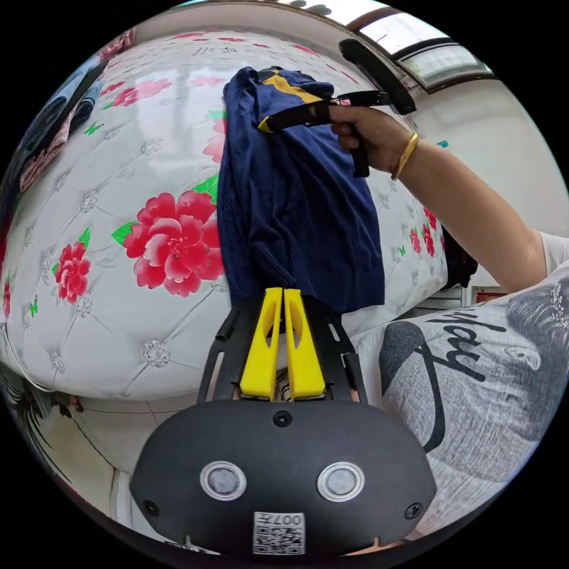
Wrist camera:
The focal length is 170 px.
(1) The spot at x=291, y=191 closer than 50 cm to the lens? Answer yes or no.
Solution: yes
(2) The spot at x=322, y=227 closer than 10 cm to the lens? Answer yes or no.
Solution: no
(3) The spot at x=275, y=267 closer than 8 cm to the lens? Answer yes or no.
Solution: no
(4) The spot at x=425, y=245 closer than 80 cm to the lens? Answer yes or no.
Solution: yes
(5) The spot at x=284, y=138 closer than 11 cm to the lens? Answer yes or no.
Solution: no
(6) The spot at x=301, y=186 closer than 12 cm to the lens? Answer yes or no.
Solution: no
